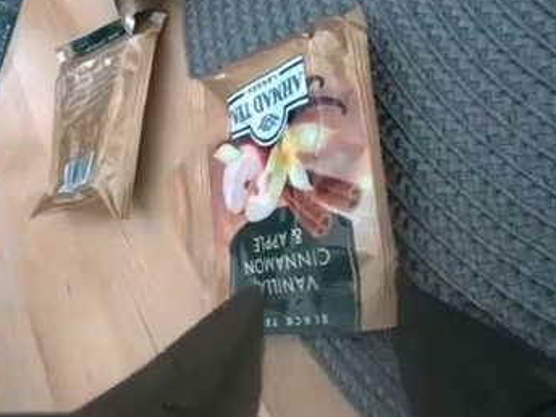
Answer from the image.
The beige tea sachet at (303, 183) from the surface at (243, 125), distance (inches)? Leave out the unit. 0.9
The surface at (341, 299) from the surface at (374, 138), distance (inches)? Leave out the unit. 1.3
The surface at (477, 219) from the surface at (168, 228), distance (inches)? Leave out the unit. 3.9
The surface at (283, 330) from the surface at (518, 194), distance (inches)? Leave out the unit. 2.2
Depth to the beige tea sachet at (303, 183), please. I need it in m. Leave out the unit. 0.114
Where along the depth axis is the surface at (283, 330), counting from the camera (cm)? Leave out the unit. 11.6
